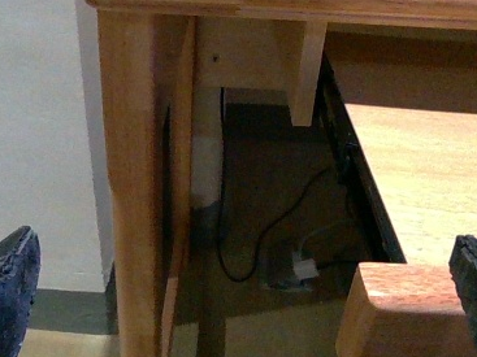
In the approach direction, what's the distance between the fingertips and the desk leg near (x=139, y=44) (m)?
0.243
If I wanted my jaws lined up with the desk leg near (x=139, y=44), how far would I slide sideways (m)? Use signs: + is right.
-0.046
